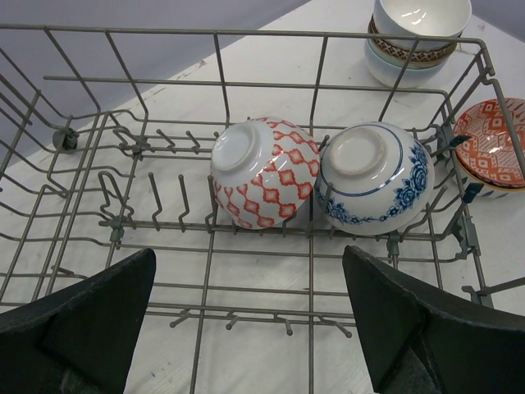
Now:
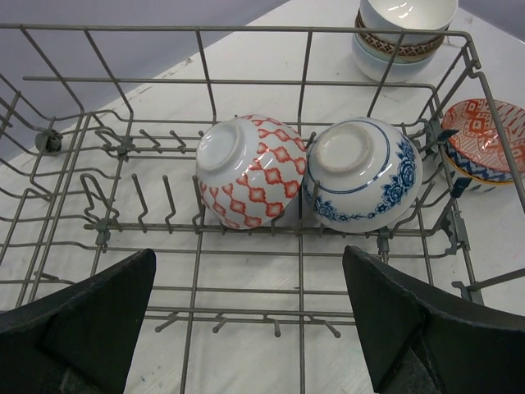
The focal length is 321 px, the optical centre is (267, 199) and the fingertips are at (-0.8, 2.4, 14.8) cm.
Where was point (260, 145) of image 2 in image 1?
[275, 147]
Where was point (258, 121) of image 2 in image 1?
[273, 124]
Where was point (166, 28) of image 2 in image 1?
[185, 31]
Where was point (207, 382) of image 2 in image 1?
[216, 379]
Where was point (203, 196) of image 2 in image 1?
[217, 196]
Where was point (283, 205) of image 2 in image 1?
[296, 206]
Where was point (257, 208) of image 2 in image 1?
[271, 208]
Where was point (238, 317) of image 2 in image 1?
[248, 316]
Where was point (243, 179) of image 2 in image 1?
[257, 180]
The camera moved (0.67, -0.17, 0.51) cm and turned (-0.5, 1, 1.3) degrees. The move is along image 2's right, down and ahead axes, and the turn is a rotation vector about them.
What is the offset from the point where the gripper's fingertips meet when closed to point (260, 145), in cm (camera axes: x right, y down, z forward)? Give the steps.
Same point in image 1: (275, 147)
Lens distortion: small
Without the rotation = (275, 147) rotated by (0.5, -1, -1.3) degrees = (268, 144)
Shift in x = 268 − 260 = 8 px, too small to triangulate
Depth ≈ 26.2 cm
Right of the camera = (x − centre x) × depth ÷ focal length = (260 − 267) × 26.2 ÷ 321 = -0.6 cm
Down from the camera = (y − centre y) × depth ÷ focal length = (145 − 199) × 26.2 ÷ 321 = -4.4 cm
Offset = (right, down, depth) − fingertips = (-0.6, -4.4, 26.2) − (-0.8, 2.4, 14.8) = (0.2, -6.8, 11.4) cm
If I closed now, would that point be between the fingertips? no
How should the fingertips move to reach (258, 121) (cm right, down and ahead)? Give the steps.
Same point in image 1: (273, 124)
Lens distortion: small
Without the rotation = (273, 124) rotated by (0.5, -1, -1.3) degrees = (266, 121)
Shift in x = 266 − 258 = 8 px, too small to triangulate
Depth ≈ 27.7 cm
Right of the camera = (x − centre x) × depth ÷ focal length = (258 − 267) × 27.7 ÷ 321 = -0.8 cm
Down from the camera = (y − centre y) × depth ÷ focal length = (121 − 199) × 27.7 ÷ 321 = -6.7 cm
Offset = (right, down, depth) − fingertips = (-0.8, -6.7, 27.7) − (-0.8, 2.4, 14.8) = (0.0, -9.1, 12.9) cm
If I closed now, would that point be between the fingertips? no
